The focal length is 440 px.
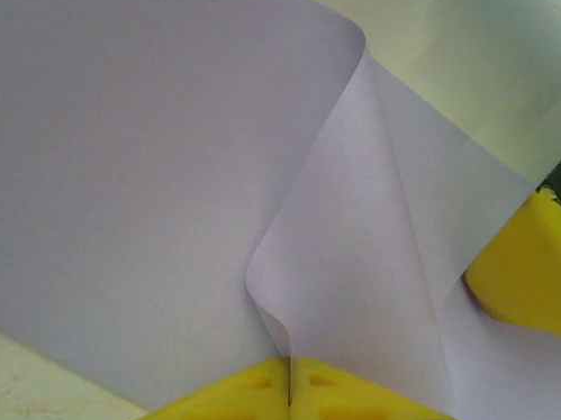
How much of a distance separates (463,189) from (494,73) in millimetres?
39

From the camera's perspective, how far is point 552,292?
89 mm

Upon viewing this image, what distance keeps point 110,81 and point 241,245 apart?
0.147 ft

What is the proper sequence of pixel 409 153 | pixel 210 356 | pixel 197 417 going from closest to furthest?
pixel 197 417
pixel 210 356
pixel 409 153

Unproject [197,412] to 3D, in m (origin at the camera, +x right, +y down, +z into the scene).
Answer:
(-0.013, 0.032, 0.069)

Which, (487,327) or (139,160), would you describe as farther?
(487,327)

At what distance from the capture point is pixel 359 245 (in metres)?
0.10

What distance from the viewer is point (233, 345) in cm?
9.5

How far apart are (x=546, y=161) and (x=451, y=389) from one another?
7.5 cm

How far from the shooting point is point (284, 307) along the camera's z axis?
0.10 metres

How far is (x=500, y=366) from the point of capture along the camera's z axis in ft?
0.38

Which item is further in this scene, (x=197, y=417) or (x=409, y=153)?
(x=409, y=153)

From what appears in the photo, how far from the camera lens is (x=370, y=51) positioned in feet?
0.39

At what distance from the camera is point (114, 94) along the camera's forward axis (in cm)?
9.4

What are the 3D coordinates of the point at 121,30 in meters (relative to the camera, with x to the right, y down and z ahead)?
(-0.035, -0.039, 0.097)

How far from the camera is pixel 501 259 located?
0.326 ft

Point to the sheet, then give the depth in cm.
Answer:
[93,151], 9.1 cm

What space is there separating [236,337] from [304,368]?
0.02 metres
